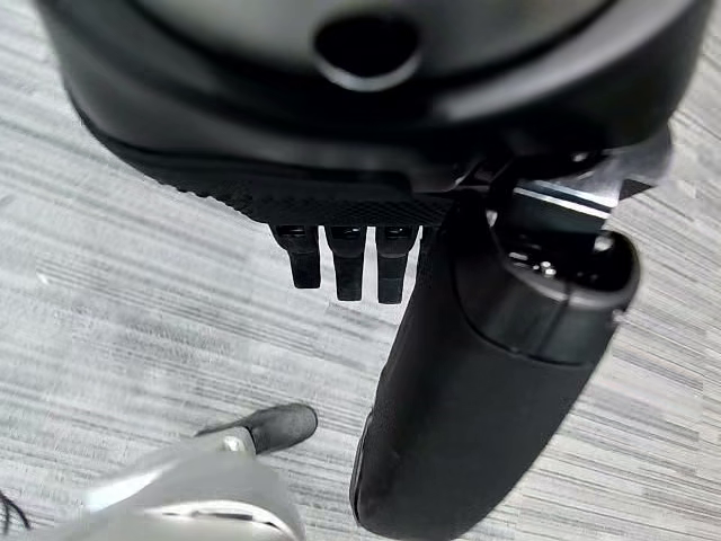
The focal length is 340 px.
How far does the camera sit from pixel x=669, y=203? Give it in m. Digits only.
=> 0.877
distance camera pixel x=254, y=239
Give it in m. Digits only.
=> 0.569
How much farther than pixel x=265, y=506 is pixel x=579, y=419 from the camera? Give it in m. Digits only.
=> 0.455
